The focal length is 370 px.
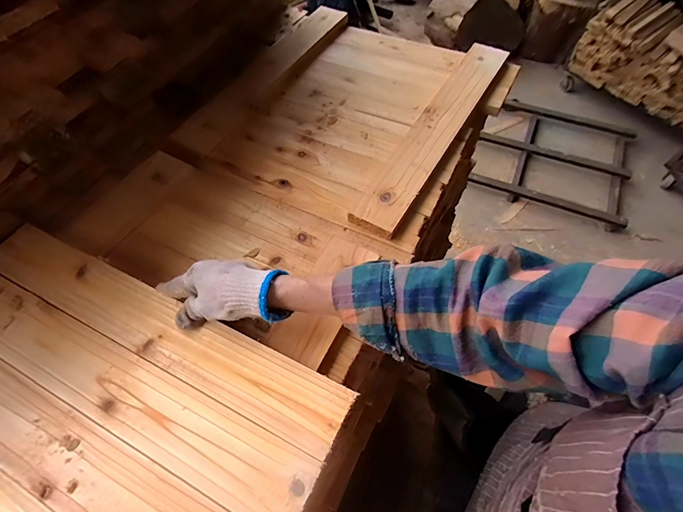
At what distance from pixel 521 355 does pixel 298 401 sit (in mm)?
215

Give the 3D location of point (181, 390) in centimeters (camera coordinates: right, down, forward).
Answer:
(-16.8, 14.1, 37.6)

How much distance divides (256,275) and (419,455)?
1.688 metres

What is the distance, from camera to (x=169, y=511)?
32.2 cm

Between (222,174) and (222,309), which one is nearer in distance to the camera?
(222,309)

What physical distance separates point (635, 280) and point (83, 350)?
19.96 inches

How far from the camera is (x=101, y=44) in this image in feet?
1.685

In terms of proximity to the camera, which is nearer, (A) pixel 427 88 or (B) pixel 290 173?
(B) pixel 290 173

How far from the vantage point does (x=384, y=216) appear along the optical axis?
51.8 cm

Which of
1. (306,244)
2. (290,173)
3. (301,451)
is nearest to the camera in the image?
(301,451)

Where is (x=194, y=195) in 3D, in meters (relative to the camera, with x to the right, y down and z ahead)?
(-0.230, -0.094, 0.566)

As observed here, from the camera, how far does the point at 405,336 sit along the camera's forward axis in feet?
1.162

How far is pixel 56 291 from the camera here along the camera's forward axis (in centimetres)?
43.7

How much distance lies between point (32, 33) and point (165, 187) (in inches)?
9.27

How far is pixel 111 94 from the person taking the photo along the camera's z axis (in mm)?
559

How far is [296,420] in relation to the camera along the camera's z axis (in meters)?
0.360

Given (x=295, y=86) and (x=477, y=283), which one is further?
(x=295, y=86)

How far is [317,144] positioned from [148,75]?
0.291 meters

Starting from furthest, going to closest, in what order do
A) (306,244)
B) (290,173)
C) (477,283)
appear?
(290,173)
(306,244)
(477,283)

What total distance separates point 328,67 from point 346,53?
0.211 ft

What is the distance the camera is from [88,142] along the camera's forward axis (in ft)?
1.857

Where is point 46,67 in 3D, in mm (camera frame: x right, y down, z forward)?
(-392, -250, 479)

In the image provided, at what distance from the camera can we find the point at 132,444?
0.351 meters
